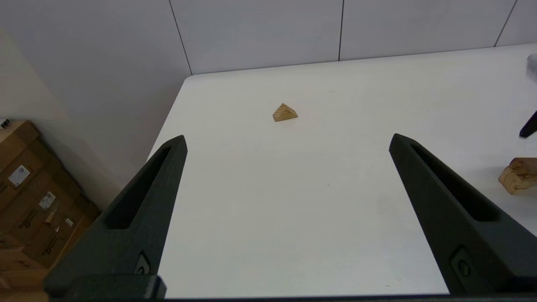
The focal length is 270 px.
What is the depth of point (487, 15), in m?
0.644
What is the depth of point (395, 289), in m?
0.297
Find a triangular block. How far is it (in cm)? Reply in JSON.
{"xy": [284, 113], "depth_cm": 54.5}
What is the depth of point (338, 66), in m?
0.693
